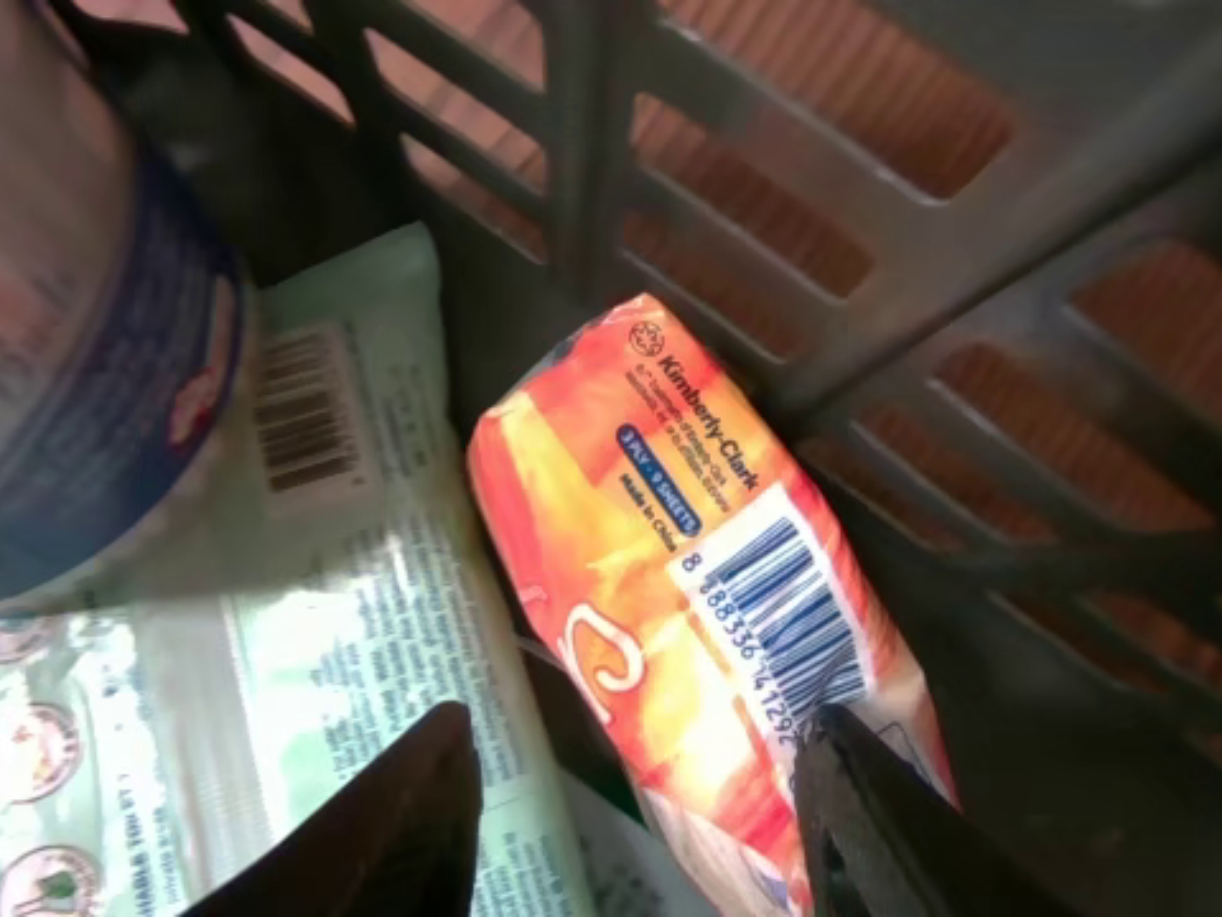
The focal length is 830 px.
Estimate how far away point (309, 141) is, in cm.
13.6
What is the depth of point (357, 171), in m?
0.135
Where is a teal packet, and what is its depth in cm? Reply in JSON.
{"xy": [309, 615], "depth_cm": 11.8}
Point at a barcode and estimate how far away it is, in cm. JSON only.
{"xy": [304, 416], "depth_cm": 12.4}
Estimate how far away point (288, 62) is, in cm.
11.8
